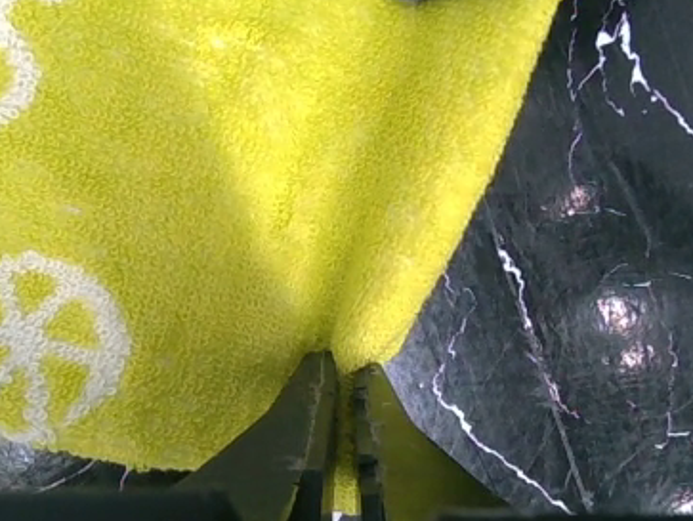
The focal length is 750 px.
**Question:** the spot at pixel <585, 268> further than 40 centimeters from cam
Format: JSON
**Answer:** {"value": false}

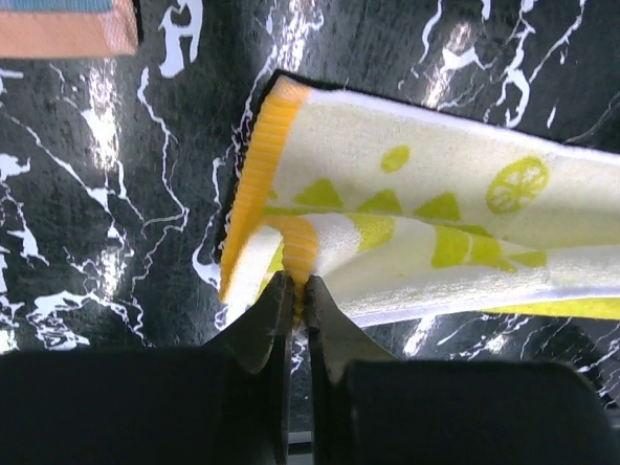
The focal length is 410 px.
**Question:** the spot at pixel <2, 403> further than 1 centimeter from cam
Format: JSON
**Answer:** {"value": true}

